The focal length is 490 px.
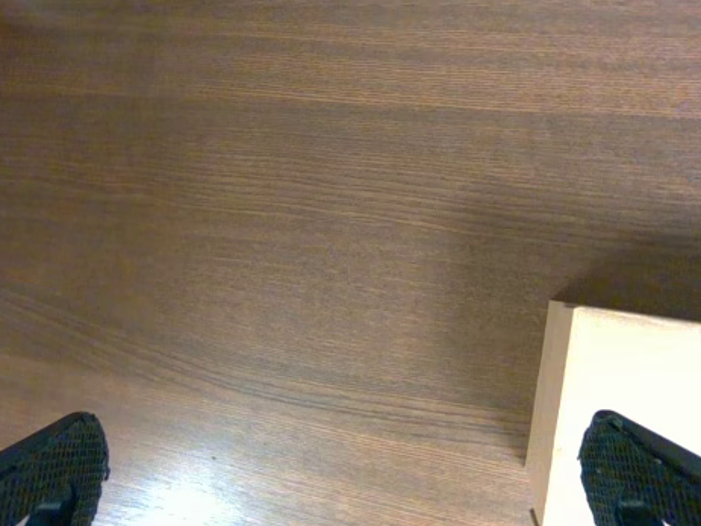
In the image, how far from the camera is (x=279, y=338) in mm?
439

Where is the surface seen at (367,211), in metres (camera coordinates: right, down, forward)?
(0.014, -0.045, 0.427)

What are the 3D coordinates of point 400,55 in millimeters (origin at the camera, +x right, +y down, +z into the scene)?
(43, -181, 427)

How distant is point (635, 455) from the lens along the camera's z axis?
7.9cm

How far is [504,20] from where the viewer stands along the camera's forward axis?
407mm

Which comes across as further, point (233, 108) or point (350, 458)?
point (233, 108)

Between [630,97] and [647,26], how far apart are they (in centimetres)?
5.7

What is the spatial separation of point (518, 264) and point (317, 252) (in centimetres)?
17.0

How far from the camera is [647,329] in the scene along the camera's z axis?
10.88 inches

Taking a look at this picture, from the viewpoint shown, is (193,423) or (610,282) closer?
(610,282)

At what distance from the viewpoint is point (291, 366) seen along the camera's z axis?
434 millimetres

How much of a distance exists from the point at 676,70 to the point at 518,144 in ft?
0.416

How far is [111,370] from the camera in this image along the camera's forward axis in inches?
18.91

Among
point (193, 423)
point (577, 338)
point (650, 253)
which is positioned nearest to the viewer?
point (577, 338)

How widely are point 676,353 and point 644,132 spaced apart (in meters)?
0.189

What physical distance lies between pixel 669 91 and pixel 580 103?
6.4cm

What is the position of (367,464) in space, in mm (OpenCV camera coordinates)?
(14, 169, 411)

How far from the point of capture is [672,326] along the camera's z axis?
10.76 inches

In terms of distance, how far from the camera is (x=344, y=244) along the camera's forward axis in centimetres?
43.0

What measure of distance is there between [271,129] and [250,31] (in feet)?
0.329

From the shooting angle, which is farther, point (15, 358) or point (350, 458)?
point (15, 358)

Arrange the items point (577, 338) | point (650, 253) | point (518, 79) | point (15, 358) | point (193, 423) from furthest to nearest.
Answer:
point (15, 358) > point (193, 423) > point (518, 79) > point (650, 253) > point (577, 338)

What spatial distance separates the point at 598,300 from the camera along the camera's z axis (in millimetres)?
377
